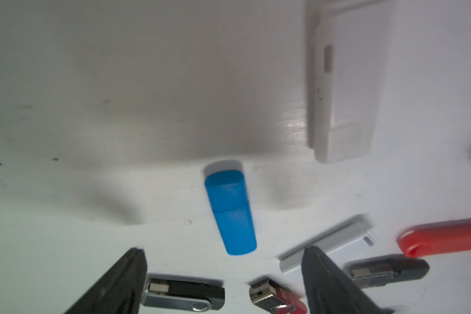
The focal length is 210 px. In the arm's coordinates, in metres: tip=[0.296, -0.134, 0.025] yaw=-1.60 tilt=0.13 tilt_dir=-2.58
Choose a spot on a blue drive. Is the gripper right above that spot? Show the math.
Blue drive: at (226, 183)
Where the gripper would land: (225, 236)
Error right in the picture ≈ 0.001 m
Error up in the picture ≈ 0.032 m
Picture right, in the arm's axes = (cos(yaw), sin(yaw)) = (cos(-1.60), sin(-1.60)) = (-0.029, -1.000)
Picture up, in the arm's axes = (-sin(yaw), cos(yaw)) = (1.000, -0.029)
Move = error right * picture right + error up * picture up = 0.001 * (-0.029, -1.000) + 0.032 * (1.000, -0.029) = (0.032, -0.002) m
Target = tip + move = (0.296, -0.134) + (0.032, -0.002) = (0.328, -0.136) m
Length of the move = sqrt(0.032^2 + (-0.002)^2) = 0.032 m
Lined up (within 0.02 m)? 0.032 >= 0.02, so no
